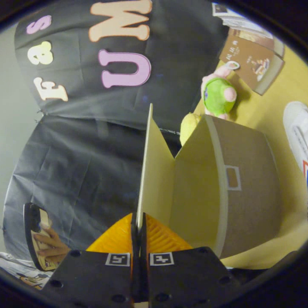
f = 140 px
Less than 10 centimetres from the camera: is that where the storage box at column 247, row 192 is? no
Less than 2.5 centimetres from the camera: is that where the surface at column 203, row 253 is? no
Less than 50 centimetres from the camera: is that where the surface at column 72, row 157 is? no
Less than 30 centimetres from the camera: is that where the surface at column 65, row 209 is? no
